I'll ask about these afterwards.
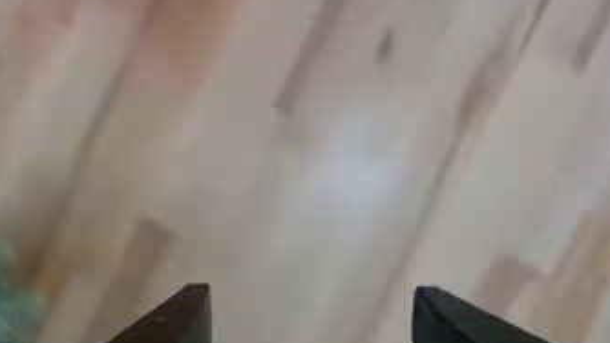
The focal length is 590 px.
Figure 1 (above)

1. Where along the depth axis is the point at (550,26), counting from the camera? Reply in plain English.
Measured from the camera, the point at (550,26) is 40.2 centimetres away.
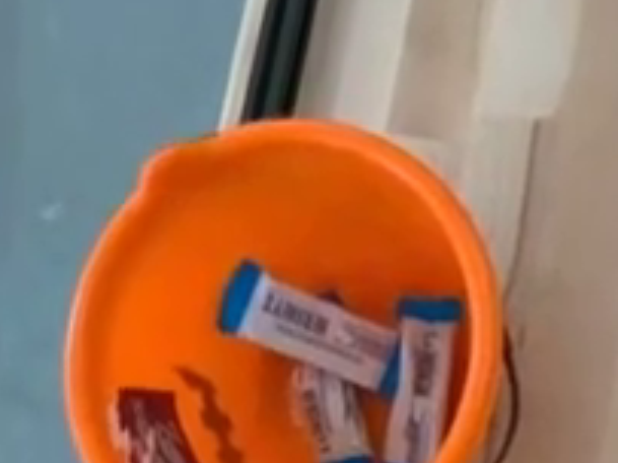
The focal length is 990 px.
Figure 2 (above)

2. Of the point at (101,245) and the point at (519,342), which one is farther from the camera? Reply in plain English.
Given the point at (519,342) and the point at (101,245), the farther one from the lens is the point at (519,342).
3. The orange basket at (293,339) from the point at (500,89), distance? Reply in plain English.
The actual distance between the orange basket at (293,339) and the point at (500,89) is close to 16.1 centimetres.
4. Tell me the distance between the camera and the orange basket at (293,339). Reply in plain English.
Measured from the camera, the orange basket at (293,339) is 44.4 centimetres away.
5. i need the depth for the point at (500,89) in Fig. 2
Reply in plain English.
The distance between the lens and the point at (500,89) in Fig. 2 is 48.9 centimetres.
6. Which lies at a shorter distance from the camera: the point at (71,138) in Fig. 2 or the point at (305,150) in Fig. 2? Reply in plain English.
For the point at (71,138) in Fig. 2 versus the point at (305,150) in Fig. 2, closer to the camera is the point at (305,150) in Fig. 2.
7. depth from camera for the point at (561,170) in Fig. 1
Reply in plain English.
The depth of the point at (561,170) in Fig. 1 is 40.7 centimetres.
